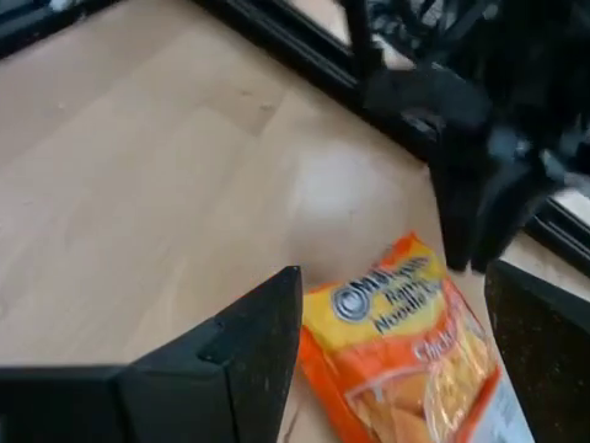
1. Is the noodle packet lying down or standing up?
The noodle packet is lying down on the wooden surface.
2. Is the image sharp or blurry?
Rather blurry.
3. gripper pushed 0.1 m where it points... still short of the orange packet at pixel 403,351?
no
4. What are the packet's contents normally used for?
Cooking a quick noodle meal.
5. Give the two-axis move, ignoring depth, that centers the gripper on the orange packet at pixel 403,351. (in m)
right: 0.02 m; down: 0.08 m
